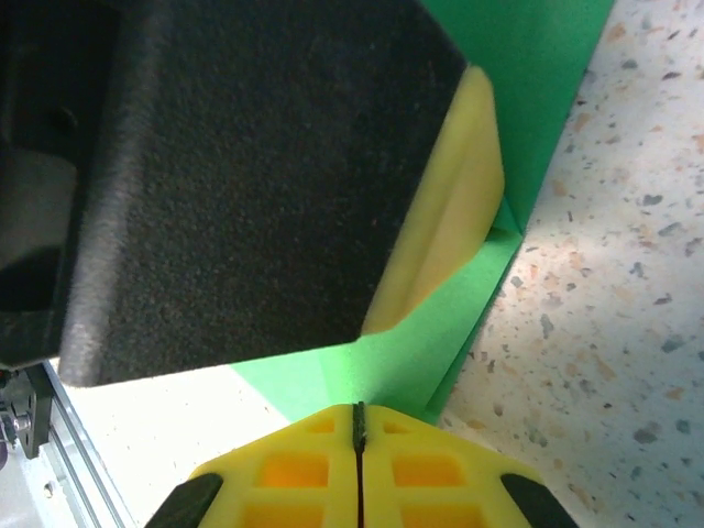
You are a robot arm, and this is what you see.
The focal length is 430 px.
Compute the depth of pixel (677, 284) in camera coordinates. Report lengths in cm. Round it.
7 centimeters

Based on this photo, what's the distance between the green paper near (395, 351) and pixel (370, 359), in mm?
8 millimeters

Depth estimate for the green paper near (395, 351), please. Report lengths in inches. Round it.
4 inches

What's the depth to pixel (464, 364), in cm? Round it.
9 centimeters

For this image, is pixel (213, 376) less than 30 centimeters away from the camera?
yes

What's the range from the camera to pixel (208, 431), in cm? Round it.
16 centimeters

